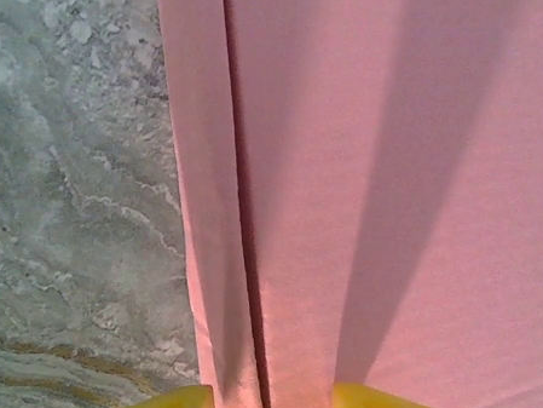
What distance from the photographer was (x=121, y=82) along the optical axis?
9.8 cm

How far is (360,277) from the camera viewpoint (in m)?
0.112

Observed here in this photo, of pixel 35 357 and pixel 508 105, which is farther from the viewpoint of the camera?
pixel 508 105

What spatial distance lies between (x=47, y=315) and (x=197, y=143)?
4.6 centimetres

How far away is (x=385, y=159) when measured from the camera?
11.3cm

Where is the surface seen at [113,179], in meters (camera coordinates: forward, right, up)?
(0.098, -0.033, 0.005)

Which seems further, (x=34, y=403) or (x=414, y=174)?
(x=414, y=174)

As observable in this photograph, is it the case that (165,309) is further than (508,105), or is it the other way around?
(508,105)

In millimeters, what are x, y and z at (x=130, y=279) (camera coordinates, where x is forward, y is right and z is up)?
(101, -30, -16)

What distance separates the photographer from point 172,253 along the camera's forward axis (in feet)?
0.345

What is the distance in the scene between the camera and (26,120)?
0.294 feet

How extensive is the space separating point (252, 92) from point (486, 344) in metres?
0.097

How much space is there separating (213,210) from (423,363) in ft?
0.232

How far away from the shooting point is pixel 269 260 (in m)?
0.102

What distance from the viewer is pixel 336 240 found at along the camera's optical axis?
109 millimetres

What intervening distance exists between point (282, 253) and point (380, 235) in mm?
26

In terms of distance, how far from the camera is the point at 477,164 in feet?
0.411

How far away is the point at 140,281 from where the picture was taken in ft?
0.335

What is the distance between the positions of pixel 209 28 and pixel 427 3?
53 millimetres

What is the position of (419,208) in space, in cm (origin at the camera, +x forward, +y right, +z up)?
(11.8, 3.6, -0.1)

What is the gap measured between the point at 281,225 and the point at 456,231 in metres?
0.051
